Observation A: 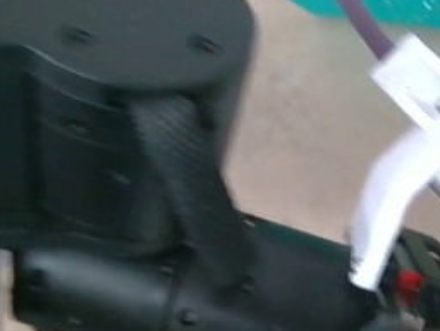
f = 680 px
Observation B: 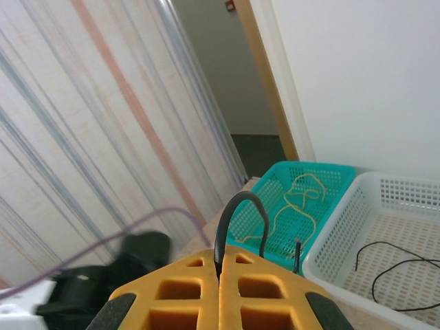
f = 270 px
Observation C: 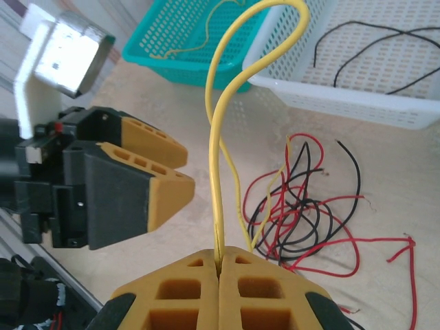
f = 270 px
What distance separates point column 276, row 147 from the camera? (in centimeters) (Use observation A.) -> ~53.1 cm.
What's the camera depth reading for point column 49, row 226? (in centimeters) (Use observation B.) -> ~69.0 cm.
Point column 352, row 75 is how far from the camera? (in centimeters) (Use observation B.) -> ~66.1 cm.
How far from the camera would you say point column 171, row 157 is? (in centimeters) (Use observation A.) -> ~15.4 cm.
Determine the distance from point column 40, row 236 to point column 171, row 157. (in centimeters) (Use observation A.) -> ~5.0 cm.
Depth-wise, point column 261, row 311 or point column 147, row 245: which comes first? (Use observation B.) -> Point column 261, row 311.
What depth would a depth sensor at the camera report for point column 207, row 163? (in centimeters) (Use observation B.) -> ~101.4 cm.
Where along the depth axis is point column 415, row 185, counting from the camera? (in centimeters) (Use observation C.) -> ~32.2 cm.
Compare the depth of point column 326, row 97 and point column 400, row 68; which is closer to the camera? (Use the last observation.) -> Point column 326, row 97.
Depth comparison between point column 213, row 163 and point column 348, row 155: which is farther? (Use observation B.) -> Point column 213, row 163.
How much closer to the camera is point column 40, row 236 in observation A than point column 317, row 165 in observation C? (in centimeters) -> 19.7 cm.
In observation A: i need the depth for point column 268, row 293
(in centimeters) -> ~19.9 cm.
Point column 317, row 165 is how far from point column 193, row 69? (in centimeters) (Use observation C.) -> ~22.9 cm.
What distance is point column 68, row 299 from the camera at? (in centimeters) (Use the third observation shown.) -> ~43.6 cm.
